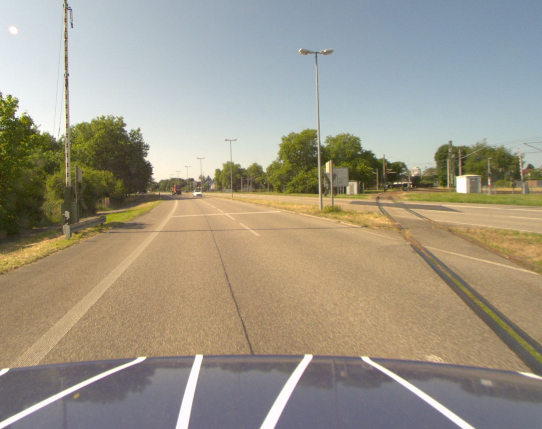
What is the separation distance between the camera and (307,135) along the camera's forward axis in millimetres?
81668

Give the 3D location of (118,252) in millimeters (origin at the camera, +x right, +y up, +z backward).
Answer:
(-4379, -1117, -8608)

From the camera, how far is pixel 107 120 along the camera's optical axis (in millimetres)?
54667

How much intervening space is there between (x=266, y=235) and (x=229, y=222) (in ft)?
18.1

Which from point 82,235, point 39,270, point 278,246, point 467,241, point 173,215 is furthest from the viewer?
point 173,215

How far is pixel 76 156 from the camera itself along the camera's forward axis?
164ft

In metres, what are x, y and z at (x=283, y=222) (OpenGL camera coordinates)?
(0.39, -0.37, -16.46)

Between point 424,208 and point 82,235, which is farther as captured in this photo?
point 424,208

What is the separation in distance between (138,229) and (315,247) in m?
8.45

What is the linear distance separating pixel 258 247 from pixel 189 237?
3.21 m

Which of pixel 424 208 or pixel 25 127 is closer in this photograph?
pixel 25 127

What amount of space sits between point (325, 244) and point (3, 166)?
14.9 m

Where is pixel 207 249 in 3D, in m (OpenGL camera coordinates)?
(-1.93, -1.00, -9.27)

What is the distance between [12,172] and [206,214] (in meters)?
12.5

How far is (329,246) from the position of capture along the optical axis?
9.92m

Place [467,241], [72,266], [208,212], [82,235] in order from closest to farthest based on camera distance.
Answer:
[72,266] < [467,241] < [82,235] < [208,212]

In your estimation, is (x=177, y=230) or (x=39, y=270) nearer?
(x=39, y=270)

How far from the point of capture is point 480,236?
1191 cm

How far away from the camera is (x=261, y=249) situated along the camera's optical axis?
928 centimetres

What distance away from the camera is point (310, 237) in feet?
37.7

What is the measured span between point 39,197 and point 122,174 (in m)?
41.8

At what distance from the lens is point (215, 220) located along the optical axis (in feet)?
58.5

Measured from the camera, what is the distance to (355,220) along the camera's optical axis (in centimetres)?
1577
